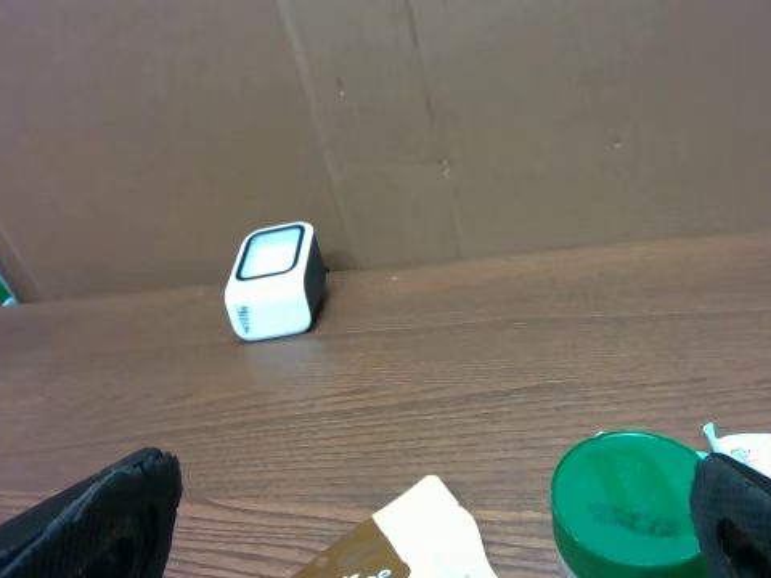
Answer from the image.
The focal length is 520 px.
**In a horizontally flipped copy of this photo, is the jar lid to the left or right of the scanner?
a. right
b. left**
b.

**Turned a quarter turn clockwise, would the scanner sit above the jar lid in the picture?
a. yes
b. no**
a.

